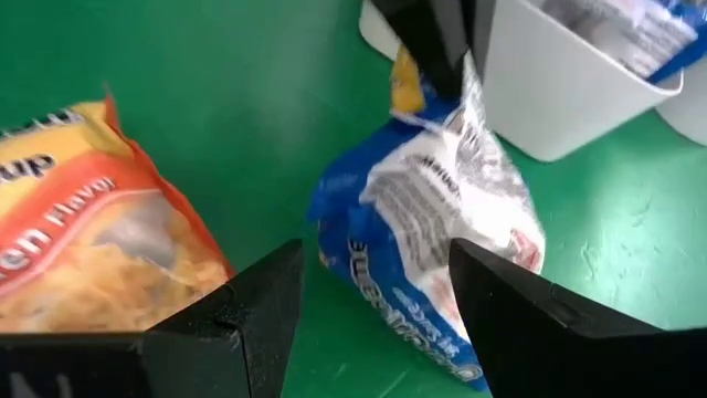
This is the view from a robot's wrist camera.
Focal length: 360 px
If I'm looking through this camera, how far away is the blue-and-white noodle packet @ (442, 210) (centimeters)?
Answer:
10.7 cm
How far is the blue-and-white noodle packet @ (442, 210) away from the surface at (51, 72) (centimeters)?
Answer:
19.6 cm
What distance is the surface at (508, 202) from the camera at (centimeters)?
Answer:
12.2 cm
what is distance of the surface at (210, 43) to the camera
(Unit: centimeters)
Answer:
21.3 cm
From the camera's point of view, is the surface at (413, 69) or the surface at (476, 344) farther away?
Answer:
the surface at (413, 69)
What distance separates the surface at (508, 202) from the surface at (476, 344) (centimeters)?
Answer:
5.2 cm
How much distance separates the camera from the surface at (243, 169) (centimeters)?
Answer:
18.1 cm
